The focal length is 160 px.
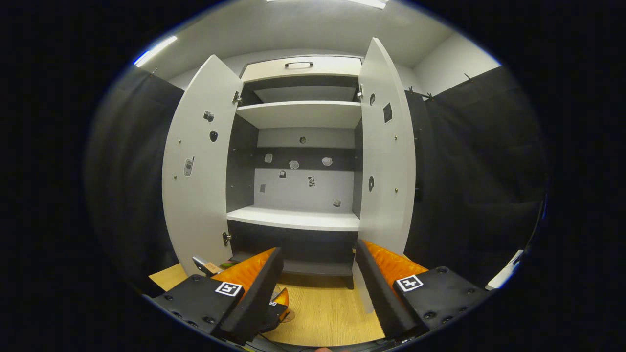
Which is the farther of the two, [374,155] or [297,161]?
[297,161]

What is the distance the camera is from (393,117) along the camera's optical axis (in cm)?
25.3

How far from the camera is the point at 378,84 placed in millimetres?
305

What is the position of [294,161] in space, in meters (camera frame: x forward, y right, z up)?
(0.792, -0.103, 0.106)

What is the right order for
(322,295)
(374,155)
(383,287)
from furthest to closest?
(322,295) → (374,155) → (383,287)

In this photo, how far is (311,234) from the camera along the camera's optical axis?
2.585ft

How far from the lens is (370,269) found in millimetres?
94

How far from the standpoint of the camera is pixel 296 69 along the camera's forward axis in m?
0.46

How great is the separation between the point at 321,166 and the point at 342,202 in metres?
0.23

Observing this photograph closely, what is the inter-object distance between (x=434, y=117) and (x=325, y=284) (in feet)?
4.76

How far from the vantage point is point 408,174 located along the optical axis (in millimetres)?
212

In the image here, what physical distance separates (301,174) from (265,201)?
25.5 cm

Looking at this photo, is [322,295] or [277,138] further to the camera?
[277,138]

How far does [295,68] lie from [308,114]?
0.24 meters

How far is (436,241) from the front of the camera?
2.627 feet

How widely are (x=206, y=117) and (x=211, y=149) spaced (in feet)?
0.38

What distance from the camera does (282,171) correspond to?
79.4 cm

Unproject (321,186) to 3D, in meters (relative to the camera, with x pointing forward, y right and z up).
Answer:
(0.790, 0.038, -0.039)

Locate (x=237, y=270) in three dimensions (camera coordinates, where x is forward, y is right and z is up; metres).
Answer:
(0.091, -0.060, -0.080)

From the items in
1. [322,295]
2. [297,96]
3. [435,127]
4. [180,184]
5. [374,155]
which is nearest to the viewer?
[180,184]

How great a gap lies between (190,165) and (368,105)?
549mm

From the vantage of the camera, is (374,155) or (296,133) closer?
(374,155)

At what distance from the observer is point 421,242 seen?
87.1cm
